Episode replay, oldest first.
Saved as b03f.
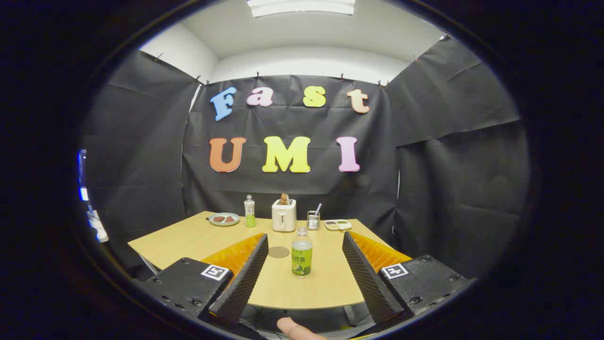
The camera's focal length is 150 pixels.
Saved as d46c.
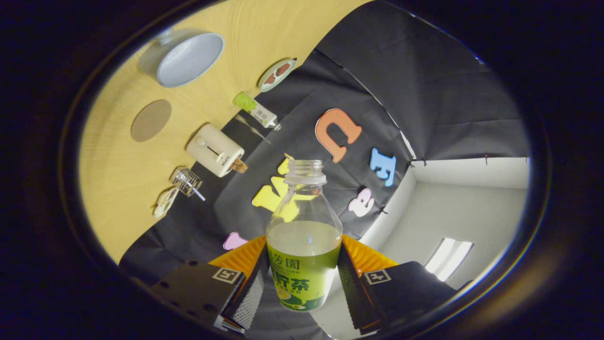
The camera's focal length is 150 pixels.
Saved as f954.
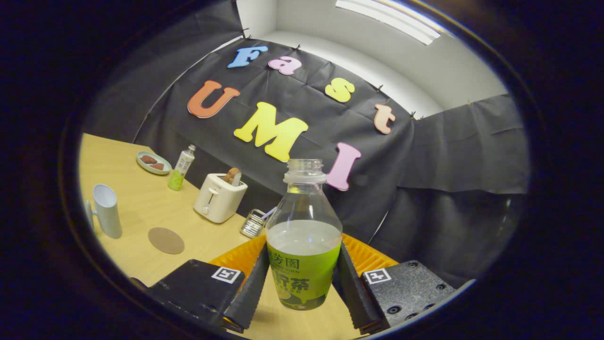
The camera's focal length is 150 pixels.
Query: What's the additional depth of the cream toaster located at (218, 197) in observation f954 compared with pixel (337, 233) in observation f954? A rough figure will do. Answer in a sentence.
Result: The cream toaster located at (218, 197) in observation f954 sits 35 cm further back.
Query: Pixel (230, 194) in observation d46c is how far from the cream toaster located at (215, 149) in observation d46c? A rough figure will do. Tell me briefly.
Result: Roughly 38 cm in a straight line.
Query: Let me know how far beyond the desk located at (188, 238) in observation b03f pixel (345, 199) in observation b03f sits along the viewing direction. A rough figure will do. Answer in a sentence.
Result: Pixel (345, 199) in observation b03f is 59 cm farther back.
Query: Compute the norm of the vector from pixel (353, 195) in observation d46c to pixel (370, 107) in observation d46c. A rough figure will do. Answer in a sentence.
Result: My estimate is 75 cm.
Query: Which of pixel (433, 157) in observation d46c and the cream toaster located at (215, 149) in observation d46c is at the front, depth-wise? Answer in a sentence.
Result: The cream toaster located at (215, 149) in observation d46c is closer.
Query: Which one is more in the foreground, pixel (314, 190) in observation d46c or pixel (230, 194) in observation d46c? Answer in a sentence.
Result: That would be pixel (314, 190) in observation d46c.
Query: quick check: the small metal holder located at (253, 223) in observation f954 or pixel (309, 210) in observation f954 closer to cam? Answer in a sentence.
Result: Pixel (309, 210) in observation f954 is closer to the camera.
